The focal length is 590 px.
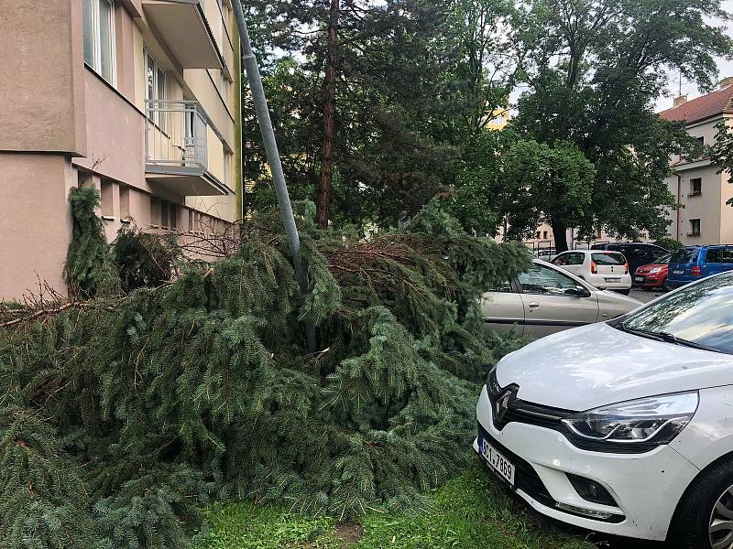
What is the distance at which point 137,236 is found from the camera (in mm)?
5445

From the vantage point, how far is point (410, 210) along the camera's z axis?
18125 millimetres

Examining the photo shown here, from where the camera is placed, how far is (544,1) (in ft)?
82.4

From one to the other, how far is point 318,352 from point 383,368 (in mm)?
752

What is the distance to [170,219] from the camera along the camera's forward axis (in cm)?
1366

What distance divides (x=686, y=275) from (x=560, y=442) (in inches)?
749

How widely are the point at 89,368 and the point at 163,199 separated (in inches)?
377

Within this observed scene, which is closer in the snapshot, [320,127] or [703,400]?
[703,400]

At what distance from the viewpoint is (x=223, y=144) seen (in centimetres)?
1972

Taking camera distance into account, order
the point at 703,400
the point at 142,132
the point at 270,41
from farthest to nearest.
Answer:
1. the point at 270,41
2. the point at 142,132
3. the point at 703,400

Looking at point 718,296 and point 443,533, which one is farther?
point 718,296

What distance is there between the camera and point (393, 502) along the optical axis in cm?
347

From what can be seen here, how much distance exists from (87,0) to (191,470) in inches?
278

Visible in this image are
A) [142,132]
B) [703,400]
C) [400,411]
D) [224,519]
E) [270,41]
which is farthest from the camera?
[270,41]

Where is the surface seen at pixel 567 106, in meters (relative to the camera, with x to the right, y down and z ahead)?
(8.56, -7.15, 25.25)

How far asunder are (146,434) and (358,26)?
1489 cm

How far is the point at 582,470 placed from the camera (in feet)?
9.51

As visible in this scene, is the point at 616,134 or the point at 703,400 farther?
the point at 616,134

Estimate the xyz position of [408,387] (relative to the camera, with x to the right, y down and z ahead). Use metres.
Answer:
(0.29, 0.80, 4.19)

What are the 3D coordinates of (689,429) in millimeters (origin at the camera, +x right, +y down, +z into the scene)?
(1521, 731, 2795)

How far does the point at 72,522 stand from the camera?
2773 mm

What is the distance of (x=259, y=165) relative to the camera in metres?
23.9

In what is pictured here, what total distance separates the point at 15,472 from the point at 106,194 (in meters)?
6.55
